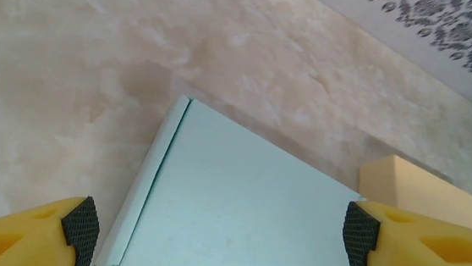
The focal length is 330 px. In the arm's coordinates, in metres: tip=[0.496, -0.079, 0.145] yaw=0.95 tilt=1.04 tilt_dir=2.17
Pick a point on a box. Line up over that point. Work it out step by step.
Box: pixel (225, 214)
Where the gripper would land: (131, 238)
Offset right in the picture ≈ 0.051 m
Offset up in the picture ≈ 0.015 m
Picture right, in the arm's axes = (cos(yaw), sin(yaw)) = (cos(0.95), sin(0.95)) = (0.582, 0.813)
Picture up, in the arm's axes = (-sin(yaw), cos(yaw)) = (-0.813, 0.582)
Move = offset right · picture right + offset up · picture up = 0.051 · (0.582, 0.813) + 0.015 · (-0.813, 0.582) = (0.017, 0.050) m
Target = tip + move = (0.496, -0.079) + (0.017, 0.050) = (0.513, -0.029) m
Length of the move = √(0.017² + 0.050²) = 0.053 m
Already lined up (within 0.02 m)? 0.053 ≥ 0.02, so no
